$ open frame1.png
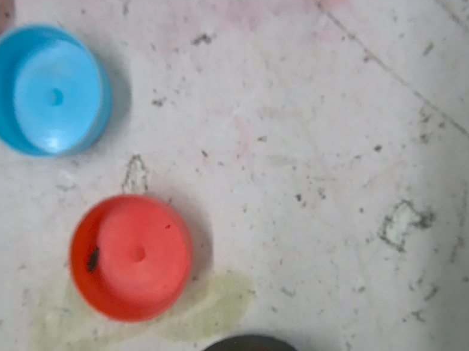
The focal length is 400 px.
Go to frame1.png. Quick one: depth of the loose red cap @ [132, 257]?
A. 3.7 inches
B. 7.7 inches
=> A
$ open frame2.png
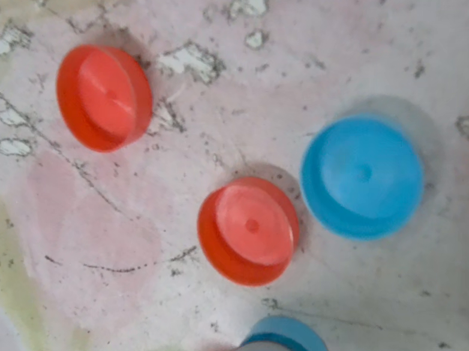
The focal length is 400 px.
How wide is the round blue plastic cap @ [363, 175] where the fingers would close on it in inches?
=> 1.0 inches
